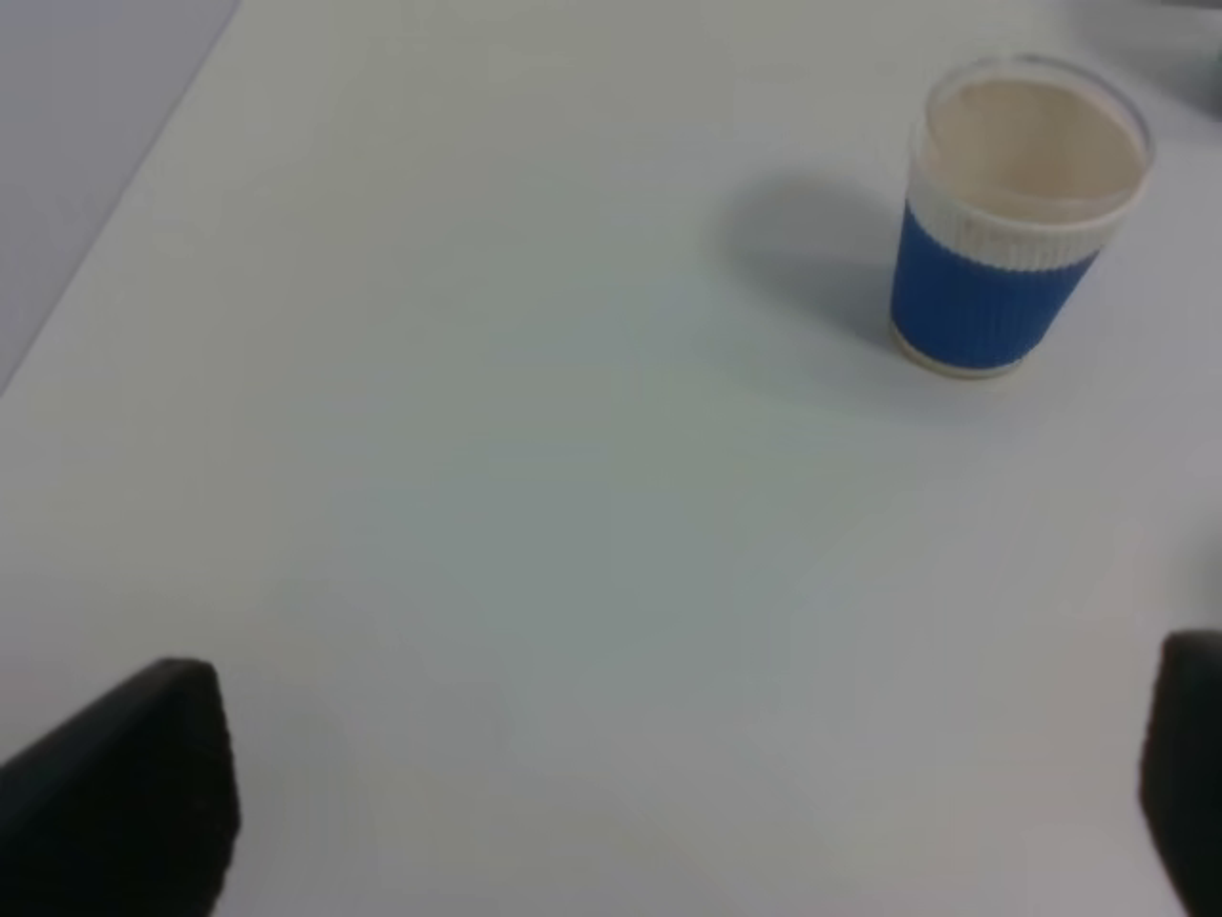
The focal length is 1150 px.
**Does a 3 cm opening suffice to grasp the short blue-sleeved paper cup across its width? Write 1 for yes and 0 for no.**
0

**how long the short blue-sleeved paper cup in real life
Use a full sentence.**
The object referred to as the short blue-sleeved paper cup is roughly 10.7 cm long.

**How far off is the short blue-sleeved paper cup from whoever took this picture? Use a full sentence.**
The range from the camera to the short blue-sleeved paper cup is 35.1 cm.

